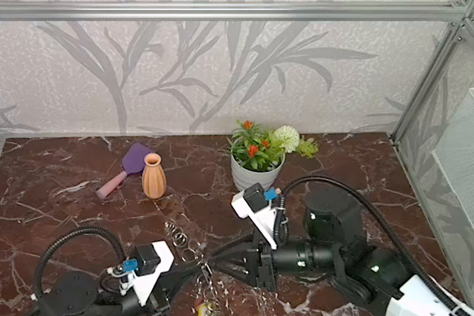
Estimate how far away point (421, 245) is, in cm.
101.1
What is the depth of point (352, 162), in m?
1.174
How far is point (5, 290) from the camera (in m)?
0.941
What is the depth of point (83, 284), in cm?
53.2
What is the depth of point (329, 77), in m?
1.129
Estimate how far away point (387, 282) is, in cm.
53.1
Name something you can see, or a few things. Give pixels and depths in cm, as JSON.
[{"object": "orange ribbed vase", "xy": [154, 181], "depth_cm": 103.4}]
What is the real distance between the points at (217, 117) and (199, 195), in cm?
25.7
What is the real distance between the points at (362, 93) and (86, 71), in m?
0.743
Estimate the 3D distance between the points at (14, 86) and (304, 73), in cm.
76.3
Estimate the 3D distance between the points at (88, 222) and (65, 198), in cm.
10.4
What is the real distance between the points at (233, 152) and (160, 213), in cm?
23.4
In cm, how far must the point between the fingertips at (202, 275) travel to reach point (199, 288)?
2.8
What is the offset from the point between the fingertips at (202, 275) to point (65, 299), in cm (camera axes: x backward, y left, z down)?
12.7, 17.3, 0.0
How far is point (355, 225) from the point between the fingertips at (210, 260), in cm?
22.3
